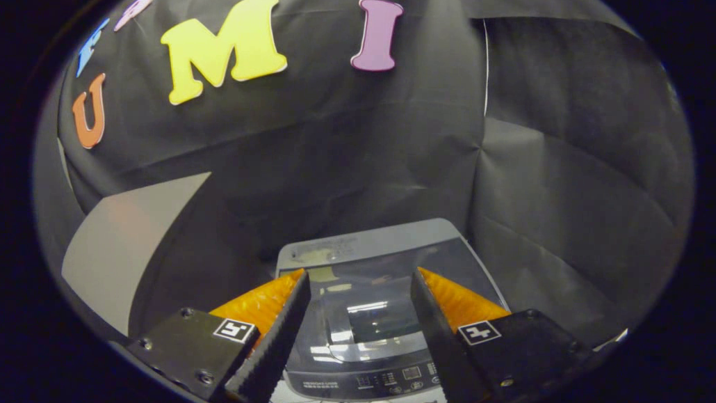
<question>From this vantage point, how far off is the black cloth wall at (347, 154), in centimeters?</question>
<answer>approx. 69.5 cm</answer>
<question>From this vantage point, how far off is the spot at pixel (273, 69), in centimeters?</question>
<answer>approx. 44.9 cm</answer>
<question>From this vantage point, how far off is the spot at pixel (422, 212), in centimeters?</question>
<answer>approx. 82.9 cm</answer>
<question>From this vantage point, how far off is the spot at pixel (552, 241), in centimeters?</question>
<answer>approx. 47.6 cm</answer>
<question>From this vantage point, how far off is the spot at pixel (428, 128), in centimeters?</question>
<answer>approx. 63.3 cm</answer>
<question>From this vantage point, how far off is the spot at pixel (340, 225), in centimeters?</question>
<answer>approx. 89.3 cm</answer>
